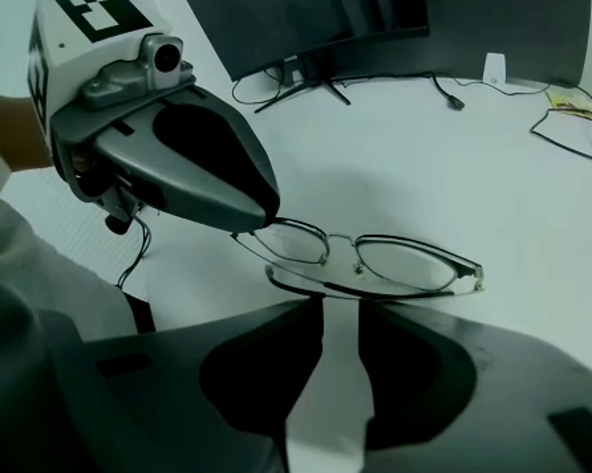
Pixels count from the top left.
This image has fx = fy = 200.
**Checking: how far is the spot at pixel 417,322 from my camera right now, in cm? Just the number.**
6.5

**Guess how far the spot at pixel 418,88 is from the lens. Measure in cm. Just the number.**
26.0

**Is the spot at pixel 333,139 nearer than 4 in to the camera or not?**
no

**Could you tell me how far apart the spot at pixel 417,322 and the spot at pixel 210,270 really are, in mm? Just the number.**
197

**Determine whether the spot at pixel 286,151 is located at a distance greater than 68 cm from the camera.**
no

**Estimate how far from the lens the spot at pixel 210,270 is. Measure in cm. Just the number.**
21.1

